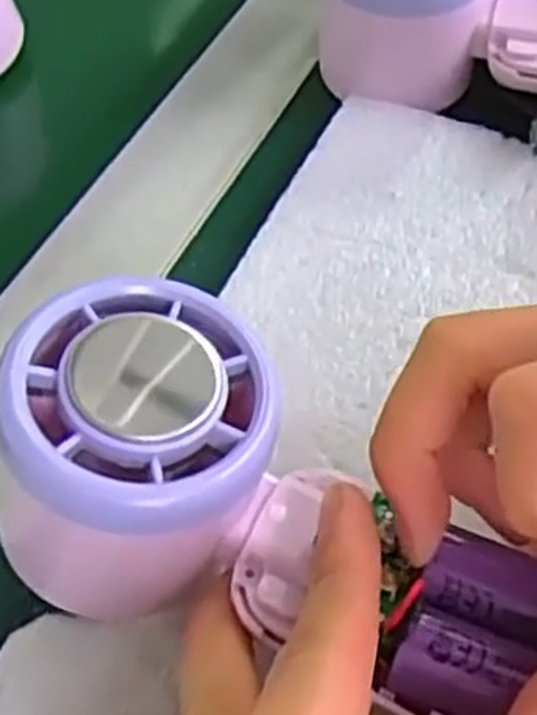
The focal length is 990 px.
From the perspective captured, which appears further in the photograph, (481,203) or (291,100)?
(291,100)

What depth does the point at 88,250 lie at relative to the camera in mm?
306

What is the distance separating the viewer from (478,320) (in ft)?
0.66

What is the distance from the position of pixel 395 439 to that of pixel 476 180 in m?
0.13

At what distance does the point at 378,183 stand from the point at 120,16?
75.5cm

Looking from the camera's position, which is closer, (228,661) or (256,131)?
(228,661)

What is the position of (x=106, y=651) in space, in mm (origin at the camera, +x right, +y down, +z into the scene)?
(-35, 64, 223)

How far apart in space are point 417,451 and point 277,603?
0.04 metres

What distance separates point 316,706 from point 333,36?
24.7 cm

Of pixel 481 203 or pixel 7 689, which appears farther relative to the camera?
pixel 481 203

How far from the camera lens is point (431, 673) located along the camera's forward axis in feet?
0.64

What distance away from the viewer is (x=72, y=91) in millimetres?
1043

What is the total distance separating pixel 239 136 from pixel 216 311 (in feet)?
0.45

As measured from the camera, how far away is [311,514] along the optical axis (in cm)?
20.9

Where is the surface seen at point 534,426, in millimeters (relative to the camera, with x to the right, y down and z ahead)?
(45, 12, 168)

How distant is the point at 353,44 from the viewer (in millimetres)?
340

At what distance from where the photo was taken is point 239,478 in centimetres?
19.2

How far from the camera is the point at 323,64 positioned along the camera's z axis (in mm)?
348

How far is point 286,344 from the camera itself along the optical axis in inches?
10.66

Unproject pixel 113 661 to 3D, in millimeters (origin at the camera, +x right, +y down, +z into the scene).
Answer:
(-33, 65, 222)

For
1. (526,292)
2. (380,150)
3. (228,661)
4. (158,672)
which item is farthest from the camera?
(380,150)

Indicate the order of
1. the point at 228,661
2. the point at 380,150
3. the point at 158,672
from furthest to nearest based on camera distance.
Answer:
the point at 380,150 > the point at 158,672 > the point at 228,661
